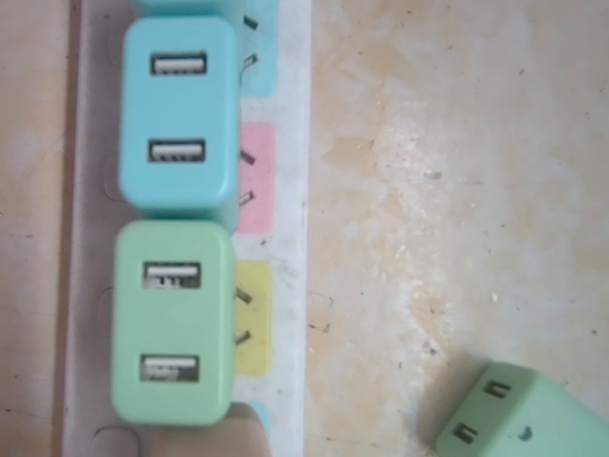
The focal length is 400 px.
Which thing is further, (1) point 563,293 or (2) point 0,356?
(1) point 563,293

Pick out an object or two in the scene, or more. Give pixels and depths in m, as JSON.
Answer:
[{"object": "long white plastic power strip", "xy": [290, 101], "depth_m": 0.137}, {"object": "turquoise charger block", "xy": [176, 114], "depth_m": 0.084}, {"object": "mint green charger block", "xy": [170, 321], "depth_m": 0.078}]

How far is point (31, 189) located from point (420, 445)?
0.588 ft

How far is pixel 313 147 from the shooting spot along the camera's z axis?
0.551 ft

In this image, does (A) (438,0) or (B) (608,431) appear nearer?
(B) (608,431)

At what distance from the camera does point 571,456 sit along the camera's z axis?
14.1cm

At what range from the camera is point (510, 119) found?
183 millimetres

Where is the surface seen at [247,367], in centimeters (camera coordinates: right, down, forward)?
(-1.8, 4.1, 12.3)

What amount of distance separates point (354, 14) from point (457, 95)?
50 millimetres

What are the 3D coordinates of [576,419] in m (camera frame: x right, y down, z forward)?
(0.082, 0.056, 0.143)

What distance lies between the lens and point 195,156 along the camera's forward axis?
8.6 cm

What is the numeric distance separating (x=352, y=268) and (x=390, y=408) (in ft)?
0.17

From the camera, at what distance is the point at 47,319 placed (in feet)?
0.46

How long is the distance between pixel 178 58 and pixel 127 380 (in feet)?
0.22

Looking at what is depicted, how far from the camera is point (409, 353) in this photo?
0.16 metres

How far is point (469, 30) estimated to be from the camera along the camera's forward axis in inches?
7.28

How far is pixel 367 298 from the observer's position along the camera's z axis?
163 millimetres

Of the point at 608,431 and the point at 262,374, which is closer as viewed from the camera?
the point at 262,374
